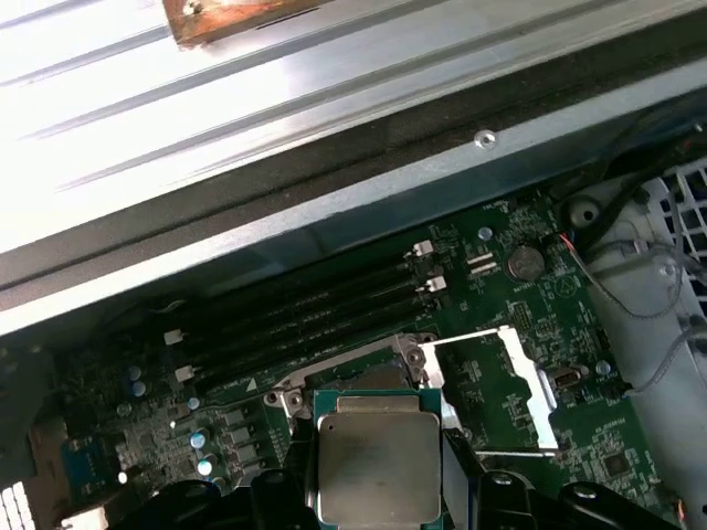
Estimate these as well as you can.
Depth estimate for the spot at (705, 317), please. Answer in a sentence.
The spot at (705, 317) is at a depth of 254 millimeters.
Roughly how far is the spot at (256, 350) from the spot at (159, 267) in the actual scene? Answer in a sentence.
The spot at (159, 267) lies at a distance from the spot at (256, 350) of about 151 millimeters.
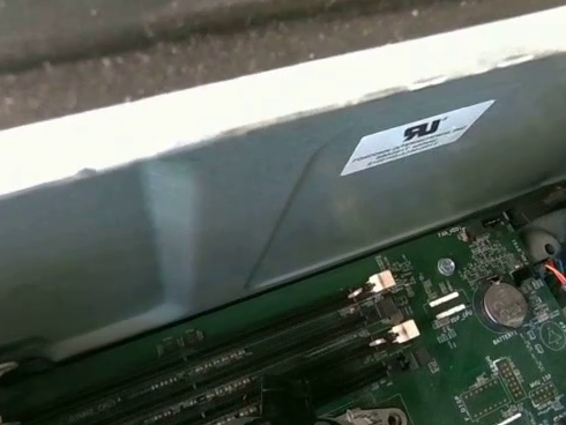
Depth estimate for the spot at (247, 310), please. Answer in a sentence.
The spot at (247, 310) is at a depth of 181 millimeters.
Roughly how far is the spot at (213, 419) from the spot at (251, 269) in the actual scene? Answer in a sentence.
The spot at (251, 269) lies at a distance from the spot at (213, 419) of about 62 millimeters.
